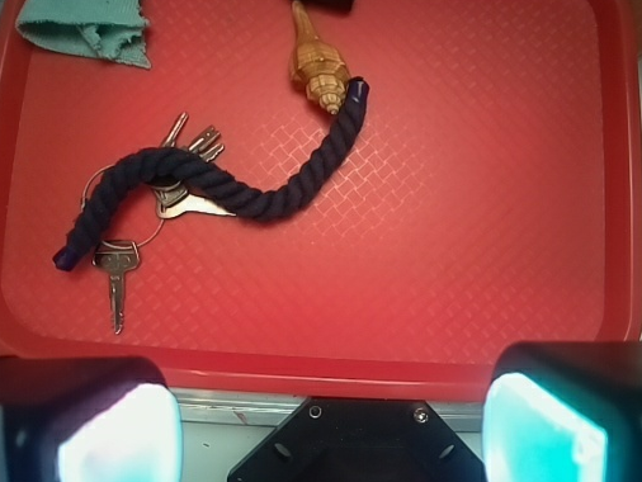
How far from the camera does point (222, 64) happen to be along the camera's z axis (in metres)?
0.26

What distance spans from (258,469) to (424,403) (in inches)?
4.08

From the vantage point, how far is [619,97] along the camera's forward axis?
26.3cm

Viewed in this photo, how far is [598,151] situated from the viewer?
0.27 m

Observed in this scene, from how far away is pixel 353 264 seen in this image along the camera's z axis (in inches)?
10.14

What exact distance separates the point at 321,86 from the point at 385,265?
0.11 metres

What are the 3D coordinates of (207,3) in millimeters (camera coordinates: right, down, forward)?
(-74, -155, 262)

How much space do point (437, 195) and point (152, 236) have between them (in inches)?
6.97

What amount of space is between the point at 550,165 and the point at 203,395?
0.864ft

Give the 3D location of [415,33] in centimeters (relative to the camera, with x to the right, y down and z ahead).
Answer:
(6.2, -13.6, 26.8)

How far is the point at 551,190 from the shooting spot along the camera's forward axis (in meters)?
0.27

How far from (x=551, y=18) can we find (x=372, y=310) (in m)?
0.23

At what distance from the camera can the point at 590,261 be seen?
26.7 centimetres

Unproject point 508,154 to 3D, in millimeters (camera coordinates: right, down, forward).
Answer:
(121, -56, 267)

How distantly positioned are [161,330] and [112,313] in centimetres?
3.2

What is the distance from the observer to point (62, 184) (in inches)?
9.88

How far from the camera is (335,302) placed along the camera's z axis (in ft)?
0.84

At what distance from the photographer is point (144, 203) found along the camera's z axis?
0.824 feet
